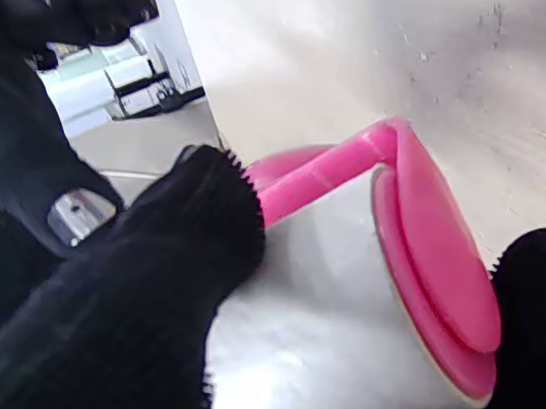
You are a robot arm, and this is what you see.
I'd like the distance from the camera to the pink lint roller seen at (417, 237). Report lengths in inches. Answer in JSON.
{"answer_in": 3.7}

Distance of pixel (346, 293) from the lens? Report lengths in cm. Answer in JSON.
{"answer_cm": 9.4}

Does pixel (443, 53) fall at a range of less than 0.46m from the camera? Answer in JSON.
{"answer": true}

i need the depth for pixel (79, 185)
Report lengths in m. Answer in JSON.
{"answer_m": 0.174}

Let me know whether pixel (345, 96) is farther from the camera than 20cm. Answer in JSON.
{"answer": true}

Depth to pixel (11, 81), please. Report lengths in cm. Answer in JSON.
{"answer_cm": 20.3}

